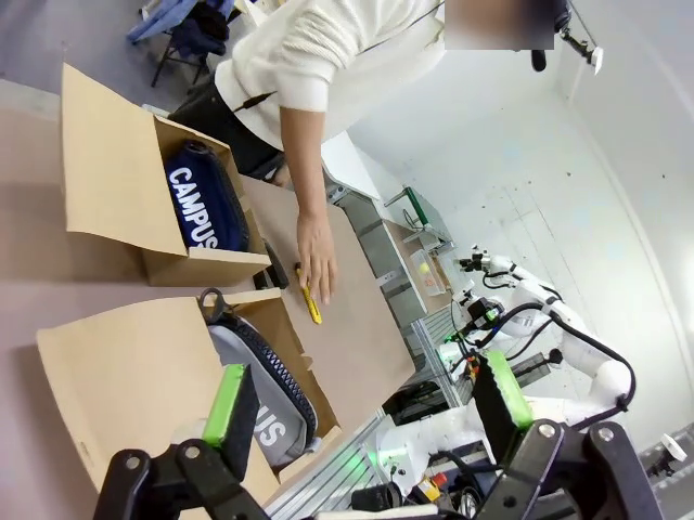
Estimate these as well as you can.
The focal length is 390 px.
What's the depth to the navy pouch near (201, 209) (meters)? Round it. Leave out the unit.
0.57

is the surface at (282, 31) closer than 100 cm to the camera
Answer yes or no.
Yes.

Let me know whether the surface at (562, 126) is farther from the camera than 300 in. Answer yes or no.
No.

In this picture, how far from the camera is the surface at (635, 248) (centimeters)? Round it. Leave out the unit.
267

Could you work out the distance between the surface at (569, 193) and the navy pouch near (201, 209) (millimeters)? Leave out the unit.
3312

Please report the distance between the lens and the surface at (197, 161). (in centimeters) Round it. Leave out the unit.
59

